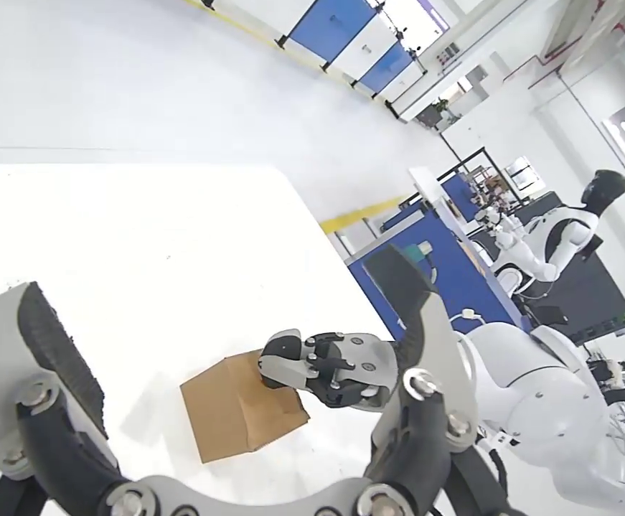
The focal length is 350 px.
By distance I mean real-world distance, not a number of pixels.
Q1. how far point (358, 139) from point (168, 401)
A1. 4605 mm.

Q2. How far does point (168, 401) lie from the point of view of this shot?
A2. 312 mm.

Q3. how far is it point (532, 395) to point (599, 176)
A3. 2530 mm.

